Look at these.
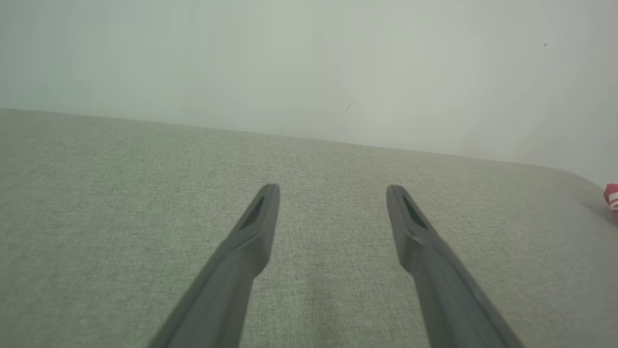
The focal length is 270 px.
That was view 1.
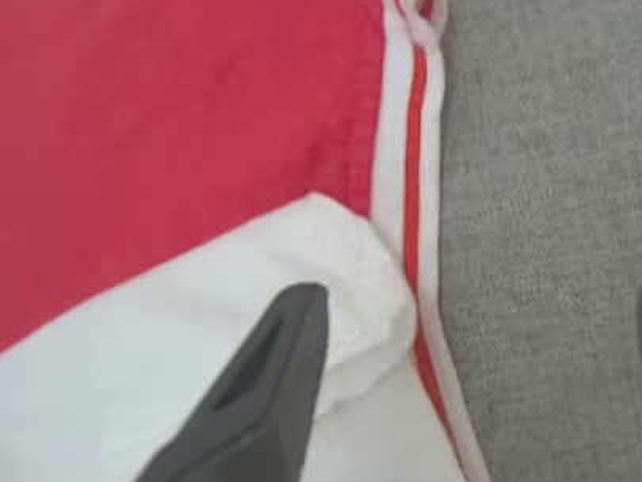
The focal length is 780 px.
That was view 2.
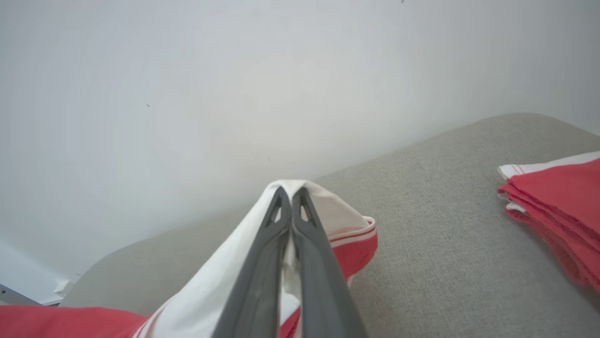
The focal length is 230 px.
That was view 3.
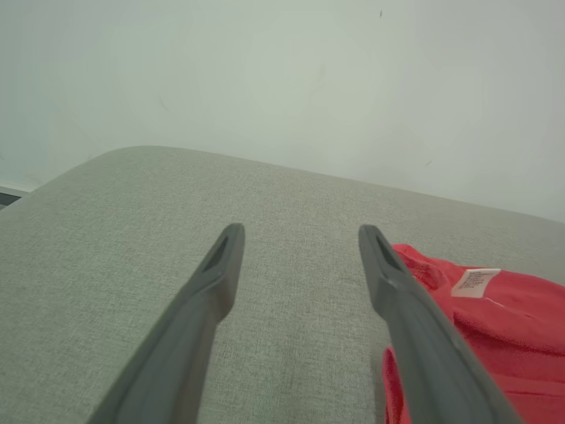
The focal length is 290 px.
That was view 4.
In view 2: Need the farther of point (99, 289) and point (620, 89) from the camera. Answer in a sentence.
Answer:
As for point (99, 289) and point (620, 89), the farther away is point (99, 289).
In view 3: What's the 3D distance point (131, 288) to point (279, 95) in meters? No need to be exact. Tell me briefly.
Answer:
Point (131, 288) and point (279, 95) sit about 0.48 metres from each other.
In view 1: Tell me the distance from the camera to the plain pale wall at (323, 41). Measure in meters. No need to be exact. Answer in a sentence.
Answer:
The depth at the plain pale wall at (323, 41) is 0.46 metres.
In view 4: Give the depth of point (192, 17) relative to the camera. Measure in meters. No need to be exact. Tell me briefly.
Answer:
From the lens, point (192, 17) is about 0.54 metres away.
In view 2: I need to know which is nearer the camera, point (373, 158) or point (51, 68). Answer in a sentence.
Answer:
Weighing point (373, 158) against point (51, 68) for camera distance, the nearer is point (373, 158).
